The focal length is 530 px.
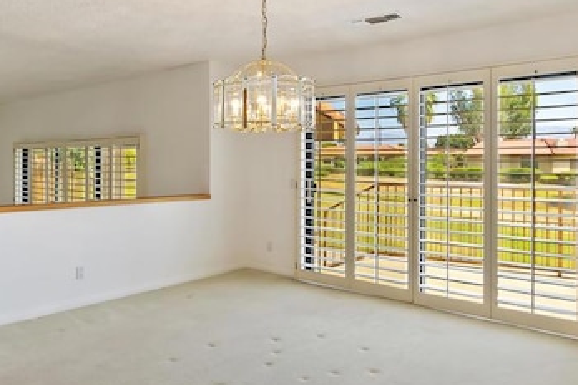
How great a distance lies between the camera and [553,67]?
4.18 metres

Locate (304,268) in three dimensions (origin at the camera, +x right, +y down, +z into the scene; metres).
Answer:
(0.13, 0.75, 5.60)

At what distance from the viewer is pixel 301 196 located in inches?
219

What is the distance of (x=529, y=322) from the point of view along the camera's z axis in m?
4.42

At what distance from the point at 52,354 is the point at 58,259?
3.65ft

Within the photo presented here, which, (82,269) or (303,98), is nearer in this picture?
(303,98)

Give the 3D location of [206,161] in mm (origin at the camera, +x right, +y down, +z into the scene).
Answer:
(-907, -341, 5738)

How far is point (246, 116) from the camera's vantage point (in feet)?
9.89

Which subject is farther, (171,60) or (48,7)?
(171,60)

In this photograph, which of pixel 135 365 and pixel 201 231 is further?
pixel 201 231

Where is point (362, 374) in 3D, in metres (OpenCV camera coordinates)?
(0.41, 1.06, 3.37)

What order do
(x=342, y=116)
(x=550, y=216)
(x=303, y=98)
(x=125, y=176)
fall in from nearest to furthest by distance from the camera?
(x=303, y=98) → (x=550, y=216) → (x=342, y=116) → (x=125, y=176)

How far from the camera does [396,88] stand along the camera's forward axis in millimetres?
4899

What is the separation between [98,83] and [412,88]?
13.8 ft

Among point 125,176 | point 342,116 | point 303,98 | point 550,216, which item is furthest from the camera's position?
point 125,176

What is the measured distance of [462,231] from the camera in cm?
460

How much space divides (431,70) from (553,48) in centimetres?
92

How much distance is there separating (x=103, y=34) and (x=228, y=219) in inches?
99.1

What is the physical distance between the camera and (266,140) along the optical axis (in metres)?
5.80

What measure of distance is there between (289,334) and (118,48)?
9.92 feet

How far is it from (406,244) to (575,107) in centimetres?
168

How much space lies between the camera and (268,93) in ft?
9.82

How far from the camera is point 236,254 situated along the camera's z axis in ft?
20.0
